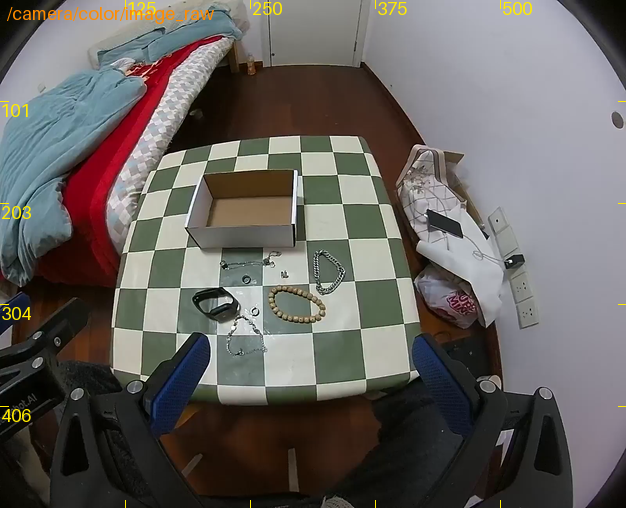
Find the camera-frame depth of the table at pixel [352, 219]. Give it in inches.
About 17.7 inches from the camera.

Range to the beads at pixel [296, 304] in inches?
I'd estimate 15.0 inches.

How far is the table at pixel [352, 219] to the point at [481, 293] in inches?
Around 19.4 inches, point to point.

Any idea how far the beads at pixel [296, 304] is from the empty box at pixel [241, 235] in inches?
I get 5.6 inches.

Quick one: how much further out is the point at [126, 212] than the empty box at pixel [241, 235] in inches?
By about 3.0 inches.

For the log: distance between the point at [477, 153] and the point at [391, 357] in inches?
That's roughly 36.2 inches.

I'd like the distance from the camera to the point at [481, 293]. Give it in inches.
Estimated at 23.6 inches.

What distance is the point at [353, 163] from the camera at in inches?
It's about 20.3 inches away.

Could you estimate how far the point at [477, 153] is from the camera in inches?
Close to 29.4 inches.

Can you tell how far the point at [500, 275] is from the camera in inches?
It's 24.4 inches away.

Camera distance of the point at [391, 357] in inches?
Estimated at 13.8 inches.

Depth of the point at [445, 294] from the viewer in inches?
Looks like 28.6 inches.

